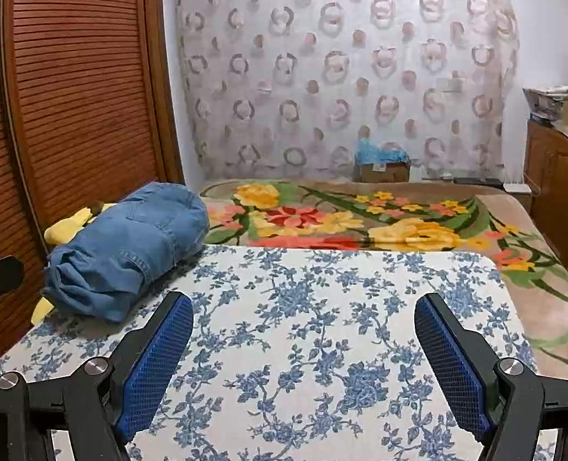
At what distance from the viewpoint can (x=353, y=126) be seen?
2078mm

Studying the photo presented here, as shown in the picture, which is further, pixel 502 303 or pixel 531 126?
pixel 531 126

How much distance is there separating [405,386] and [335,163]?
79.11 inches

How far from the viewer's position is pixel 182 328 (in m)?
0.115

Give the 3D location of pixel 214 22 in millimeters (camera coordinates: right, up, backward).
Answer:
(-485, 1367, -1941)

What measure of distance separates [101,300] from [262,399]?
24.2cm

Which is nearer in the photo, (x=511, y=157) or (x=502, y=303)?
(x=502, y=303)

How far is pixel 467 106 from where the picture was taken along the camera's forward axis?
5.917 ft

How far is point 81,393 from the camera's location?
0.070 meters

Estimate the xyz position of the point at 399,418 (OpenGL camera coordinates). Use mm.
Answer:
(102, -175, -267)

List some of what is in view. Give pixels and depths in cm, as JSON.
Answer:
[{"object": "flowered blanket", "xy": [362, 218], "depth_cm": 127.3}]

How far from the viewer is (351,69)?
1.918m

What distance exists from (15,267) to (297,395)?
0.278m

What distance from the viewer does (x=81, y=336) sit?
40.0cm

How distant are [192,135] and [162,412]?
2.325 metres

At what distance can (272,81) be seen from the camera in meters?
2.055

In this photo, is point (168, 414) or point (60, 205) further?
point (60, 205)

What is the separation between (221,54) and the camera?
6.680 ft
